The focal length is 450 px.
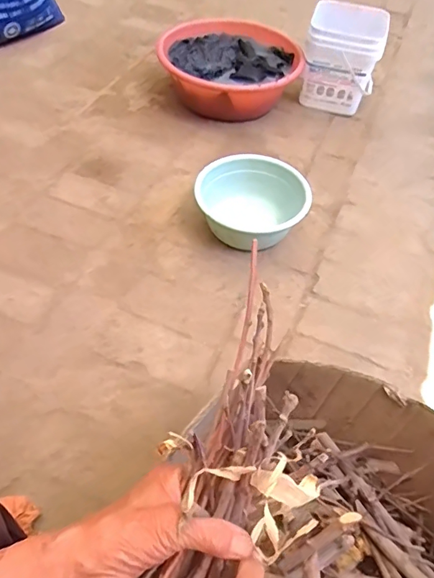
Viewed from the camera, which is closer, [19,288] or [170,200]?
[19,288]

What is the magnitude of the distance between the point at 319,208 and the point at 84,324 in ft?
2.16

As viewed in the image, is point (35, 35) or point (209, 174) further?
point (35, 35)

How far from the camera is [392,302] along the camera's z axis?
1031mm

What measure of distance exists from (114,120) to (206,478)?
1.24m

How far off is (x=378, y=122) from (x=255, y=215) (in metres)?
0.61

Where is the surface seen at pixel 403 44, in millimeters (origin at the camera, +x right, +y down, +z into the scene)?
(725, -949, 1742)

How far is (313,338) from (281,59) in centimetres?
93.4

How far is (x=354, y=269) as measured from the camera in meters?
1.08

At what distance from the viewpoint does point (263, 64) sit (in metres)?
1.40

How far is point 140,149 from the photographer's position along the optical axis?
1.27 meters

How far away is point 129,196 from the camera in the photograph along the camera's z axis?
1165 mm

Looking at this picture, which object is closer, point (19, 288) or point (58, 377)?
point (58, 377)

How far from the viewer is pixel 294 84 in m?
1.43

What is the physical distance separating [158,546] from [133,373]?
0.60 m

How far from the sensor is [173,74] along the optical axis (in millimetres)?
1319

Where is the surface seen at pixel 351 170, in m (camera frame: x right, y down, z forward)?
(0.385, -0.339, 1.285)

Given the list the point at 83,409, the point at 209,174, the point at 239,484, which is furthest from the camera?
the point at 209,174

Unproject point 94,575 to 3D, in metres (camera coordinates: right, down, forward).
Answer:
(-0.075, 0.177, 0.277)

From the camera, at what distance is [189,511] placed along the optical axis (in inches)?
11.32

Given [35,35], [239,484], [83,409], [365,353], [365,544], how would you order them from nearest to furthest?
[239,484] < [365,544] < [83,409] < [365,353] < [35,35]

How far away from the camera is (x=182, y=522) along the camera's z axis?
0.945 feet

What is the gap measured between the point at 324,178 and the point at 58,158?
2.436ft
